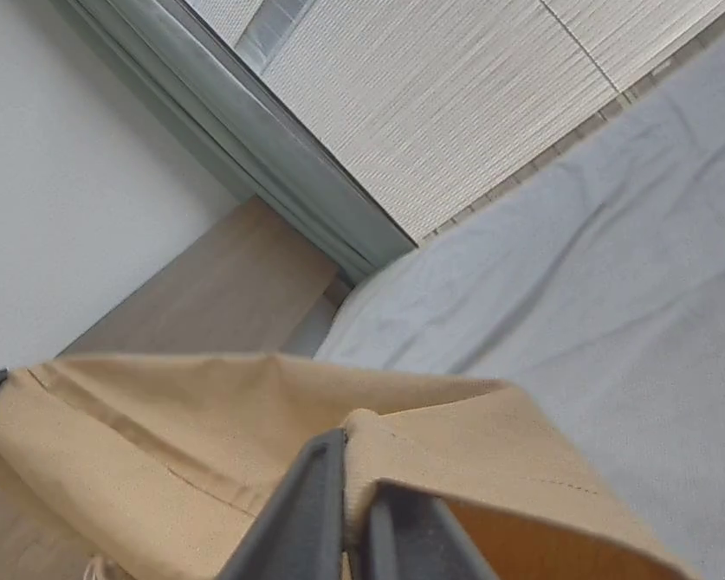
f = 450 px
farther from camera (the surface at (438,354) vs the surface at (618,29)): the surface at (618,29)
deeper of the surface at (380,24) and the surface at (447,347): the surface at (380,24)
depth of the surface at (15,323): 918 mm
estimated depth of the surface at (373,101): 1268 mm
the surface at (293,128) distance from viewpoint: 1357 mm
